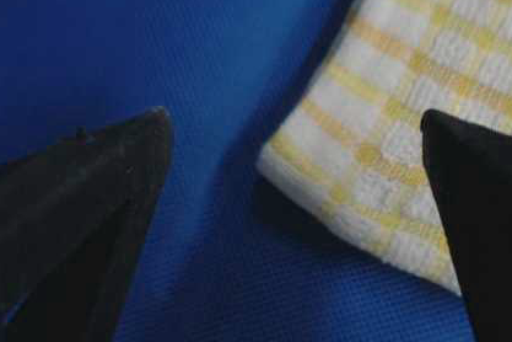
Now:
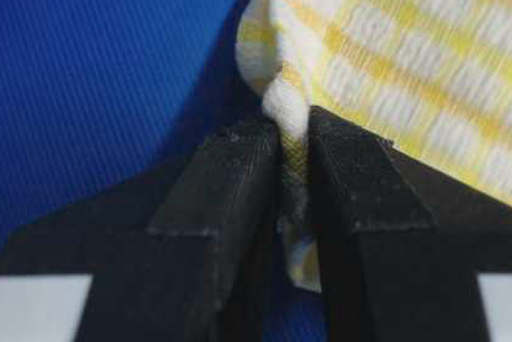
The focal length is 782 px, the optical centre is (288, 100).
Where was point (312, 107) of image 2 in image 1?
moved
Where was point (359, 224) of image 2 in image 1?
on the gripper
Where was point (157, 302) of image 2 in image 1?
on the gripper
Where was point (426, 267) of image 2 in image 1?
on the gripper
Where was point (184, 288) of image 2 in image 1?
on the gripper
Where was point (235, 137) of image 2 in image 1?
on the gripper
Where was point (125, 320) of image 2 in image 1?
on the gripper
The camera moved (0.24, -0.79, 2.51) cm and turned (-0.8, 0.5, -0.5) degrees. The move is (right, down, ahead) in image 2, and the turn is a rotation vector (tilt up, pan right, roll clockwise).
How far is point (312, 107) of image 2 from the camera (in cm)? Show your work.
Same point in image 1: it moved, so can't triangulate
Estimated depth ~ 15.9 cm
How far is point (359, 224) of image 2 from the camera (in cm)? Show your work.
Same point in image 1: it moves with the camera, so can't triangulate
Estimated depth ~ 9.9 cm
